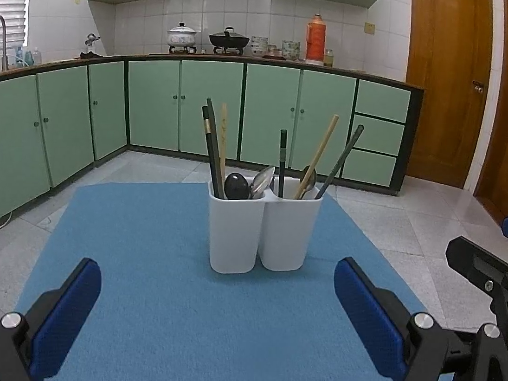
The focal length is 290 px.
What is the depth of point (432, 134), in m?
1.94
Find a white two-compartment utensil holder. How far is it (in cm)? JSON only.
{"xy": [235, 221], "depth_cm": 35.5}
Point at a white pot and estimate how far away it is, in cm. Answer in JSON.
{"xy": [178, 36], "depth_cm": 197.3}
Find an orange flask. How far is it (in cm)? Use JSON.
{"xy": [315, 28], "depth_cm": 154.4}
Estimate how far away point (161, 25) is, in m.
2.31
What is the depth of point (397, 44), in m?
1.75
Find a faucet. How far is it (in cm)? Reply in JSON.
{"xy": [1, 18], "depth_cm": 111.9}
